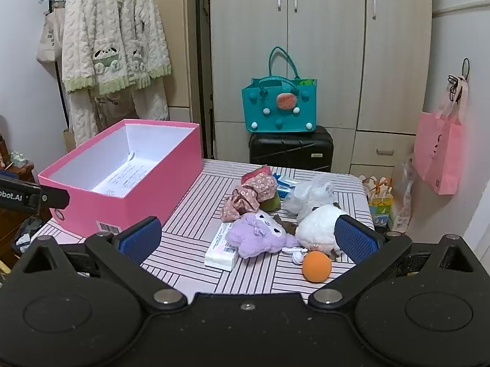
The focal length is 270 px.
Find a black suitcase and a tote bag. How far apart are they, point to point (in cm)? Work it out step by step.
Black suitcase: at (291, 148), depth ≈ 109.7 cm
Tote bag: at (47, 40), depth ≈ 111.3 cm
Offset across the image ≈ 143.9 cm
Depth offset = 111.3 − 109.7 = 1.6 cm
Total distance = √(offset across the image² + depth offset²) = √(143.9² + 1.6²) = 143.9 cm
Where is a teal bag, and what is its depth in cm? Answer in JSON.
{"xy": [279, 106], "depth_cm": 105.5}
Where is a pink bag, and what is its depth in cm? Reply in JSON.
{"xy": [439, 153], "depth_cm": 82.9}
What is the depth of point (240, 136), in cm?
135.7
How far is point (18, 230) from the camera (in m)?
0.836
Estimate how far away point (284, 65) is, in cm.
116.8
